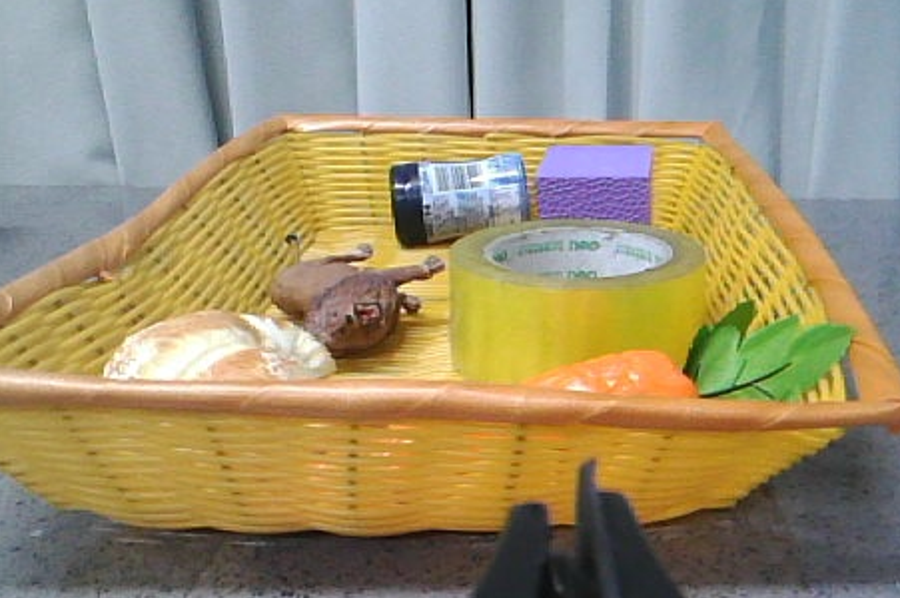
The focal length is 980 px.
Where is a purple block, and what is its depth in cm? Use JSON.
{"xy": [591, 180], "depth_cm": 50.6}
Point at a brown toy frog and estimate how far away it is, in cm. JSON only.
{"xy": [344, 299], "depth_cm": 42.4}
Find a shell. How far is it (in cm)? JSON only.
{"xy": [216, 349], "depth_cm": 31.3}
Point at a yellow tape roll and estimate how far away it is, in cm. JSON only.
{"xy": [575, 296], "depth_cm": 37.4}
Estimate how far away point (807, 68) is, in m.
0.75
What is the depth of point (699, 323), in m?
0.41
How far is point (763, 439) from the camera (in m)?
0.27
